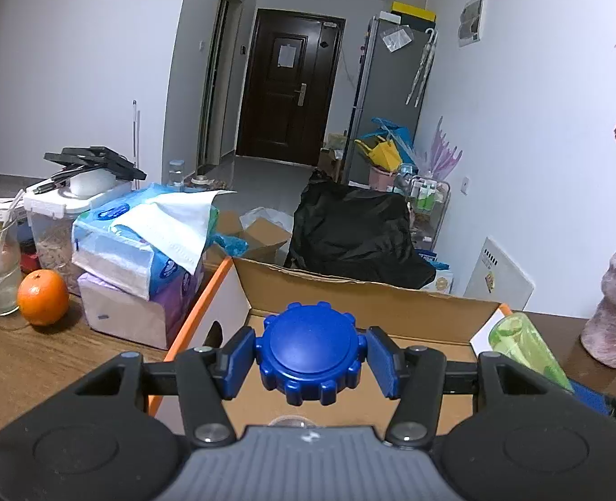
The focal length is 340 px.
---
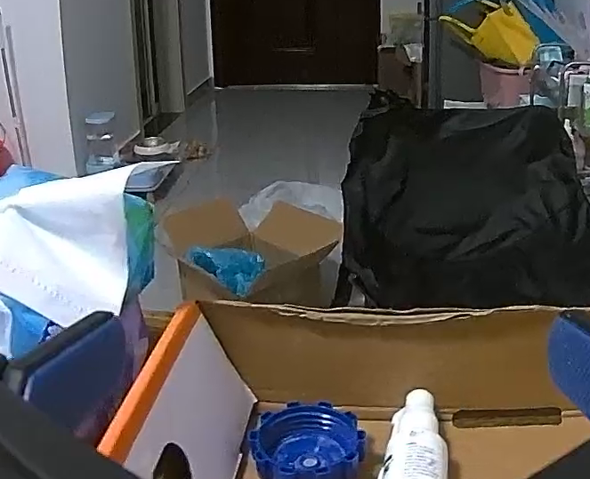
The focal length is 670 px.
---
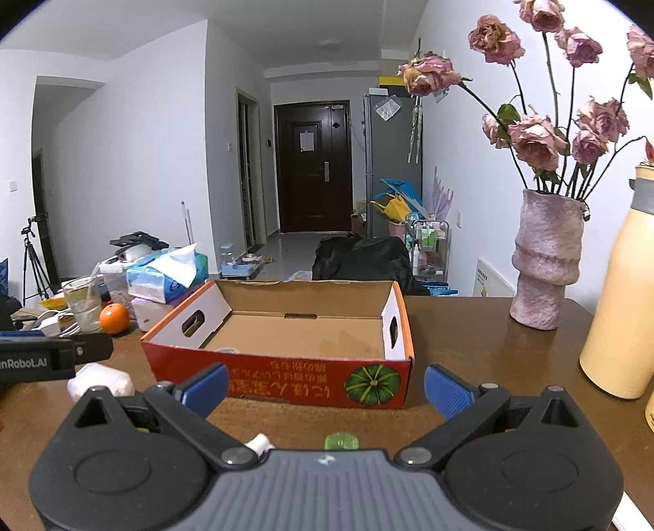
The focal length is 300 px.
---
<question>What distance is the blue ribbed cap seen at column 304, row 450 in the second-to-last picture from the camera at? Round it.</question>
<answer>1 foot</answer>
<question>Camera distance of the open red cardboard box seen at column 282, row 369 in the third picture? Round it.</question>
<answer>1 foot</answer>
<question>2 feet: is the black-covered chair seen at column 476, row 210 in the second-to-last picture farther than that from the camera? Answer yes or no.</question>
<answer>yes</answer>
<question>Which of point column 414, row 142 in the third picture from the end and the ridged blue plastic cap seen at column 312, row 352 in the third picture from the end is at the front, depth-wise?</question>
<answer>the ridged blue plastic cap seen at column 312, row 352 in the third picture from the end</answer>
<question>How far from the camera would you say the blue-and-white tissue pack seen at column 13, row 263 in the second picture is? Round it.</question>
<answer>1 foot</answer>
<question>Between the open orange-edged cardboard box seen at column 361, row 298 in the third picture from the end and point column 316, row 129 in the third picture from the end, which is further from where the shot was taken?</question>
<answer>point column 316, row 129 in the third picture from the end</answer>
